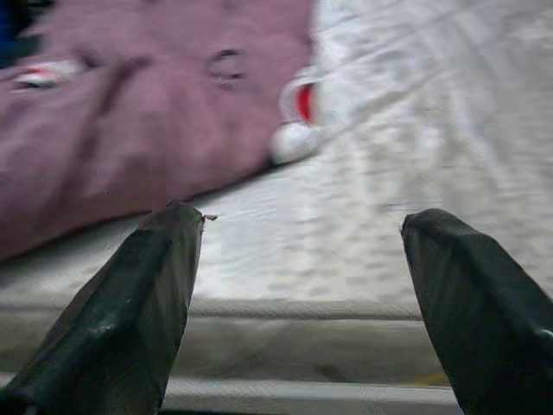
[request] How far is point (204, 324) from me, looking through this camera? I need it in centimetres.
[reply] Point (204, 324) sits about 23.4 cm away.
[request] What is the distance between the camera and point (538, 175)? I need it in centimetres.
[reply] 31.9 cm, roughly.
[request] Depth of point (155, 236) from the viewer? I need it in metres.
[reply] Roughly 0.073 m from the viewpoint.
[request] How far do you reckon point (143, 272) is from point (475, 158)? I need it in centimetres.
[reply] Just about 35.0 cm.
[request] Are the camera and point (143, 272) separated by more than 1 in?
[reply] yes
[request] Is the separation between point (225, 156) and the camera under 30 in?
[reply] yes
